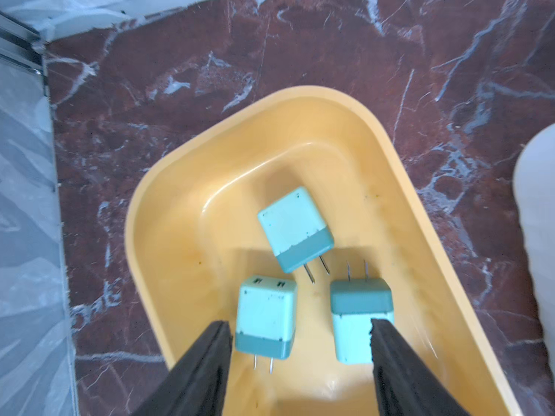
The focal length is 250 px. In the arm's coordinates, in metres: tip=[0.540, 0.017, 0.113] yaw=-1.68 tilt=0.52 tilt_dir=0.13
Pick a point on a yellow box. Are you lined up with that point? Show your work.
Yellow box: at (160, 187)
Where the gripper would land: (317, 265)
Gap right in the image ≈ -0.094 m
Gap up in the image ≈ 0.055 m
Image right, in the arm's axes = (cos(yaw), sin(yaw)) = (cos(-1.68), sin(-1.68)) = (-0.109, -0.994)
Image up, in the arm's axes = (-sin(yaw), cos(yaw)) = (0.994, -0.109)
Move = gap right × image right + gap up × image up = -0.094 × (-0.109, -0.994) + 0.055 × (0.994, -0.109) = (0.065, 0.087) m
Goal = tip + move = (0.540, 0.017) + (0.065, 0.087) = (0.605, 0.104) m
Length of the move = √(0.065² + 0.087²) = 0.109 m
Lined up (within 0.02 m)? 0.109 ≥ 0.02, so no
